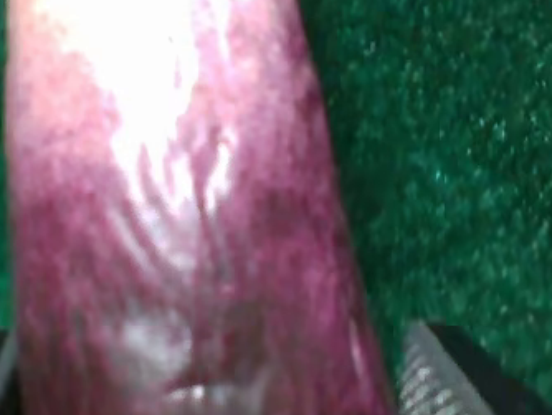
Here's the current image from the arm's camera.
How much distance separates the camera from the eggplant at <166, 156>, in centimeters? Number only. 9.1
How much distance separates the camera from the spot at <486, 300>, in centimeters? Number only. 16.9
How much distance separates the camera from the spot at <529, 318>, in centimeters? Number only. 16.9
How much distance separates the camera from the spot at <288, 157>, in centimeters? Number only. 9.6
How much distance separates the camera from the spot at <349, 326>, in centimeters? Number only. 9.8
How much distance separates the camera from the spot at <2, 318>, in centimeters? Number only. 18.0
